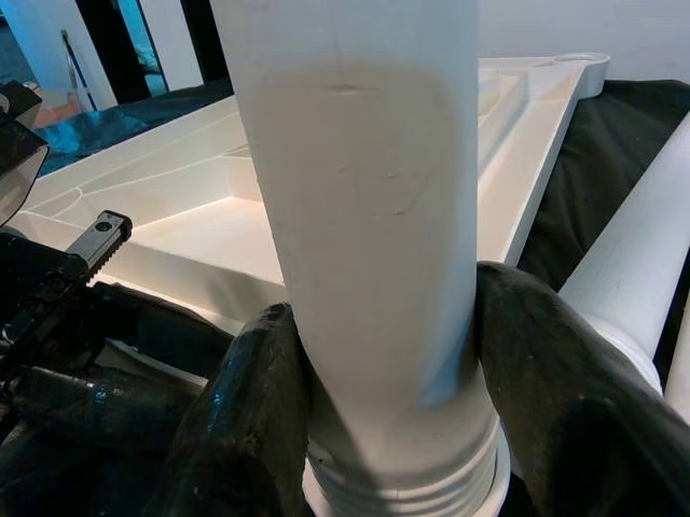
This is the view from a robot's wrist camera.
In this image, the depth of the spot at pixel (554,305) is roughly 7.1 centimeters.
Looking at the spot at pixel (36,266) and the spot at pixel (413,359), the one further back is the spot at pixel (36,266).
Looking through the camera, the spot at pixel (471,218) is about 7.0 centimeters away.
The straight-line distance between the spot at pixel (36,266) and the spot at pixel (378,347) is 13.1 centimeters.
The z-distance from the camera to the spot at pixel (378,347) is 7.2 centimeters.
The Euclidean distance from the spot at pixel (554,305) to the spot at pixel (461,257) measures 1.7 centimeters.
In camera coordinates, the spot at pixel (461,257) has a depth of 7.0 centimeters.
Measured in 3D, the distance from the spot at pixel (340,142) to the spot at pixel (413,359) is 3.8 centimeters.
